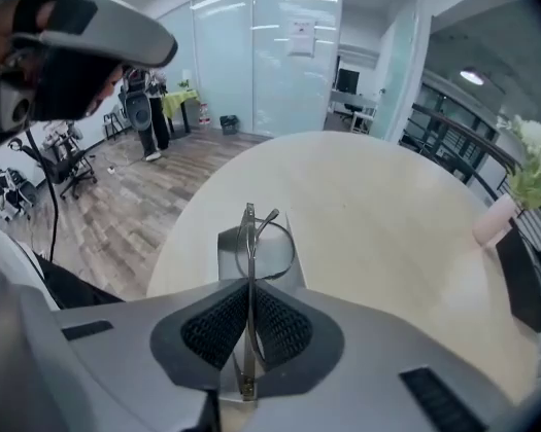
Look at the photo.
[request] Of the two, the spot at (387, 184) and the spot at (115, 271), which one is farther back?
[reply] the spot at (115, 271)
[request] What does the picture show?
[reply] A gripper holds a pair of glasses over a pale round table in an office with a wooden floor and frosted glass walls.
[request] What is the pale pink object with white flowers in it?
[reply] A vase
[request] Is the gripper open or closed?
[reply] The gripper is nearly closed, with its jaws around a pair of glasses.
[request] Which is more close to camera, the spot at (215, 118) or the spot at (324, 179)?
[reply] the spot at (324, 179)
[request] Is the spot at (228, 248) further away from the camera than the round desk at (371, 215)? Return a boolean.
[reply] false
